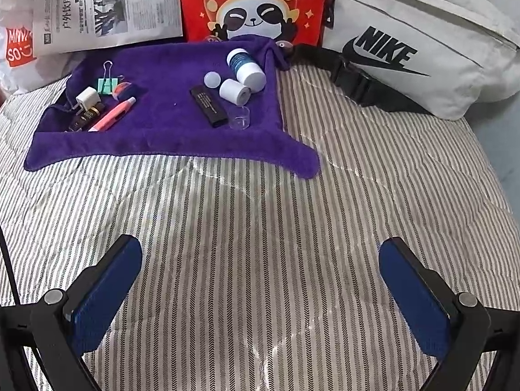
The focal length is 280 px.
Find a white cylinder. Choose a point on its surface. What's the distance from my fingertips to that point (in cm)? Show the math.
Where the fingertips would meet: pixel (263, 233), depth: about 12.9 cm
White cylinder: pixel (235, 91), depth: about 34.5 cm
Ahead = object depth - fingertip depth = 34.5 - 12.9 = 21.6 cm
Right of the fingertips: about -3.3 cm
Down from the fingertips: about -11.9 cm
Straight-line distance = sqrt(ahead^2 + right^2 + down^2) = sqrt(21.6^2 + (-3.3)^2 + (-11.9)^2) = 24.9 cm
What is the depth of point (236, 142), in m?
0.294
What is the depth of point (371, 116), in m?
0.368
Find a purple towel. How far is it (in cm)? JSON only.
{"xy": [164, 138], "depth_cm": 29.2}
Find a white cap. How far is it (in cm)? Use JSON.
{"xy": [212, 79], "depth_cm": 37.4}
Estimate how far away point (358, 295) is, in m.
0.215
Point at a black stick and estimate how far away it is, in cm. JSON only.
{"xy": [208, 106], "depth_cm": 34.9}
